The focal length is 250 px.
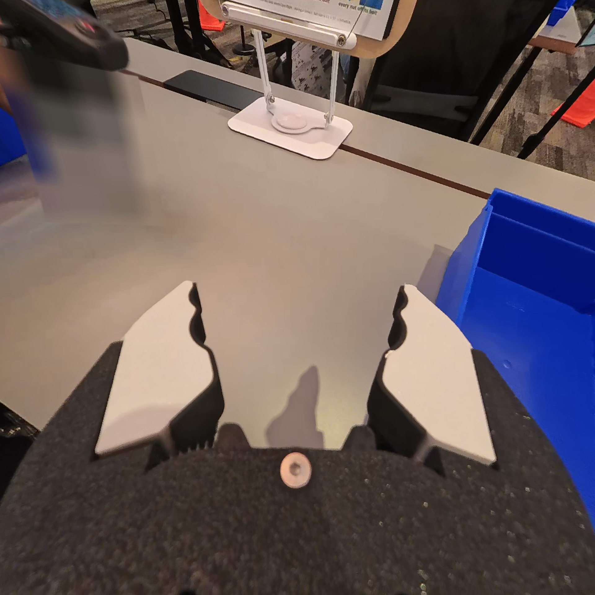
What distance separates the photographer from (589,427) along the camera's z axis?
255 millimetres

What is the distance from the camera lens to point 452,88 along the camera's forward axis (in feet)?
2.976

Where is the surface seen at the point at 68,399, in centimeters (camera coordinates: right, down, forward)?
(-6.0, 2.7, 6.5)

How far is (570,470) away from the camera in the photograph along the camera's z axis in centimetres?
23.5

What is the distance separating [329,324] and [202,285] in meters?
0.166

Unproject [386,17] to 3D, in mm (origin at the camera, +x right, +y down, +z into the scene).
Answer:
(115, -364, 325)

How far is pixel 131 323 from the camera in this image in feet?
0.930

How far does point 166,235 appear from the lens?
1.154ft

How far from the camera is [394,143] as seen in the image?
51.3 cm

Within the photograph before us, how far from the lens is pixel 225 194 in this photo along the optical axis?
40.2cm

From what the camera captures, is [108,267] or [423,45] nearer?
[108,267]

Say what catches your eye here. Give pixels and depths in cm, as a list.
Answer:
- blue bin [531, 289]: 34.0 cm
- white stand [289, 129]: 49.9 cm

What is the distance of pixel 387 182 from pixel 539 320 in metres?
0.305

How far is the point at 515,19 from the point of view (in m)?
0.712

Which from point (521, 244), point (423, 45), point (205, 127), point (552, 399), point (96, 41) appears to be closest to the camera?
point (96, 41)

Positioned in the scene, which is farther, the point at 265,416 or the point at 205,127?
the point at 205,127

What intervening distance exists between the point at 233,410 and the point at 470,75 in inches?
49.46

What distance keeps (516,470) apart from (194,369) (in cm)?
8.2
